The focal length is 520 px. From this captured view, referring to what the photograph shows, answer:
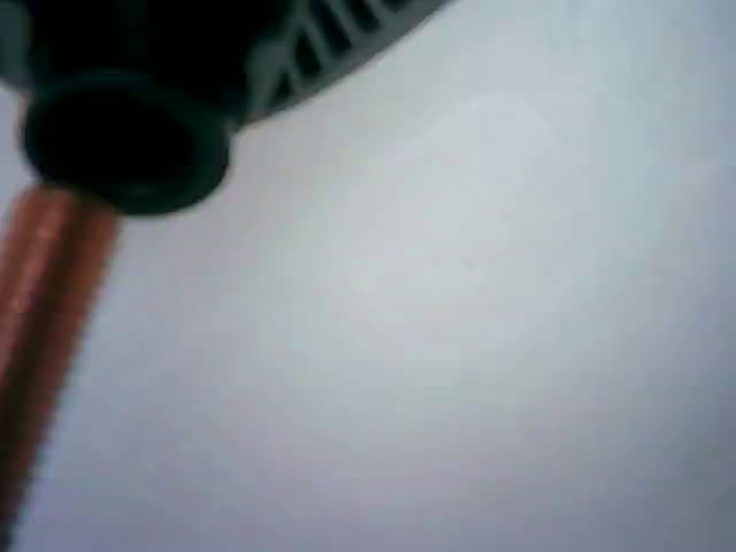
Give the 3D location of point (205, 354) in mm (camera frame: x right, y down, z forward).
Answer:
(-80, 36, 236)

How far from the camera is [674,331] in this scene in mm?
214

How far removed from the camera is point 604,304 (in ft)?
0.73

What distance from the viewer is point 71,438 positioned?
227 mm

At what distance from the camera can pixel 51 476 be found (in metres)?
0.22

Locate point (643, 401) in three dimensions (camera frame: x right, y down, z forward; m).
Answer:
(0.103, 0.050, 0.206)

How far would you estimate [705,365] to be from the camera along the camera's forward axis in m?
0.21

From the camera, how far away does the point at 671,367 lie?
210 mm

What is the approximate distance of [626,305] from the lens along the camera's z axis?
8.68 inches

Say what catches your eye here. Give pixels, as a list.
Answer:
- black sleeve (121, 143)

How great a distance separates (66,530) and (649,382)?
0.24 m

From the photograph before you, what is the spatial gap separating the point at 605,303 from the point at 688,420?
0.177 ft

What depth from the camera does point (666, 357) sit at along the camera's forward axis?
0.21 metres
